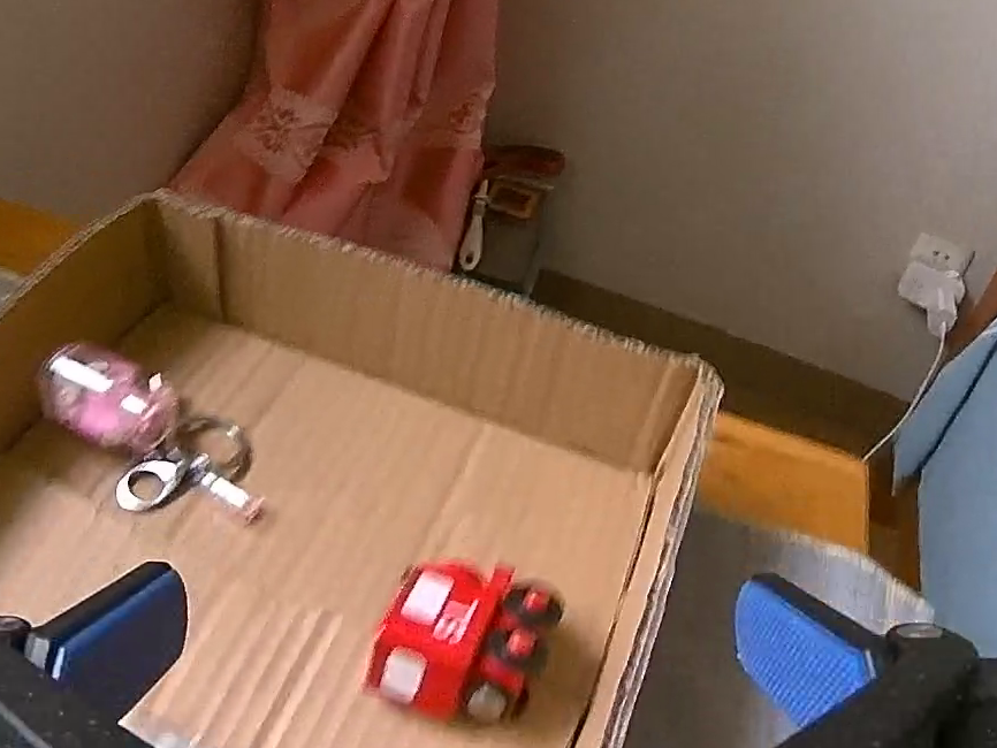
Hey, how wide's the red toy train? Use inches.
~1.9 inches.
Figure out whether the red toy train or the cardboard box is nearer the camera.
The red toy train.
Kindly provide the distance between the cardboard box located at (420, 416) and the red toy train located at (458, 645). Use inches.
~5.4 inches.
